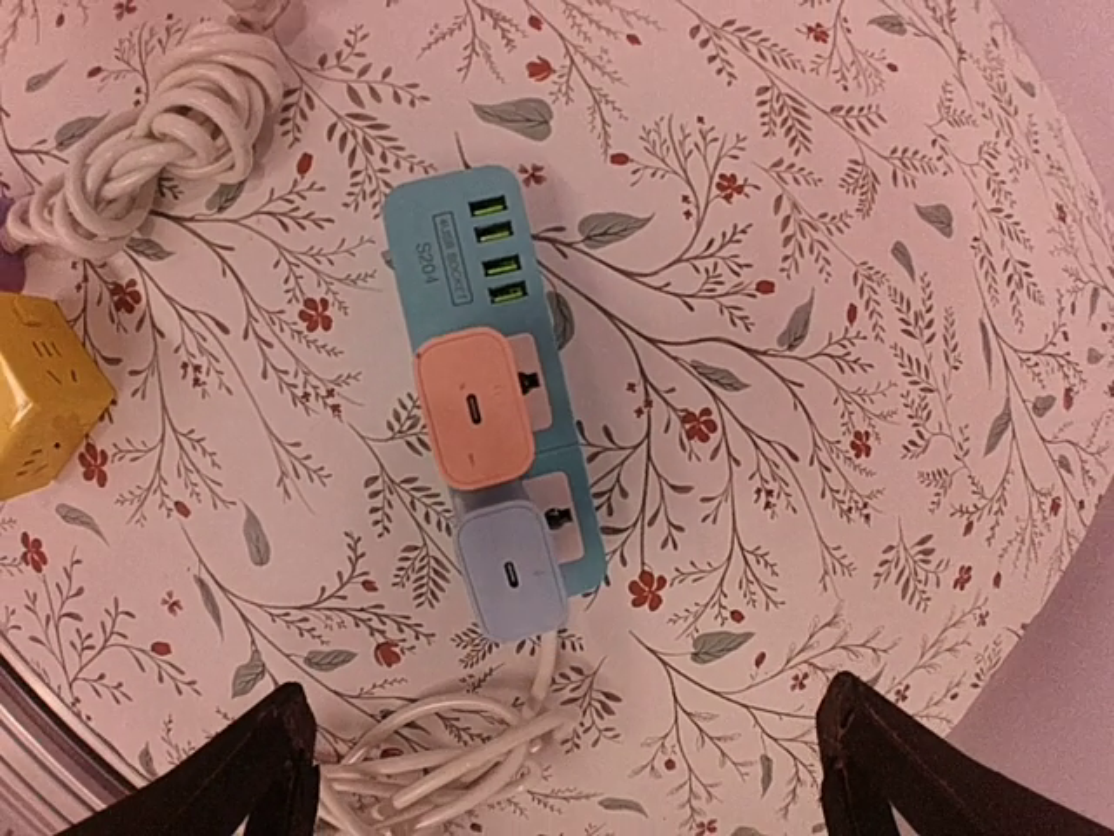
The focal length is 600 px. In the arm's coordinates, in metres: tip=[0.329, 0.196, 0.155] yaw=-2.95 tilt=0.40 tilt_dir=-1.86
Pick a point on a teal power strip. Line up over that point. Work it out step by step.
Teal power strip: pixel (458, 227)
Spot straight below the gripper: (515, 580)
Offset right in the picture ≈ -0.012 m
Offset up in the picture ≈ 0.108 m
Picture right, in the arm's axes = (cos(yaw), sin(yaw)) = (cos(-2.95), sin(-2.95)) = (-0.982, -0.190)
Picture up, in the arm's axes = (-sin(yaw), cos(yaw)) = (0.190, -0.982)
Move = offset right × picture right + offset up × picture up = -0.012 × (-0.982, -0.190) + 0.108 × (0.190, -0.982) = (0.032, -0.104) m
Target = tip + move = (0.329, 0.196) + (0.032, -0.104) = (0.361, 0.092) m
Distance to move = √(0.032² + (-0.104)²) = 0.109 m
Lined up before moving (within 0.02 m)? 0.109 ≥ 0.02, so no
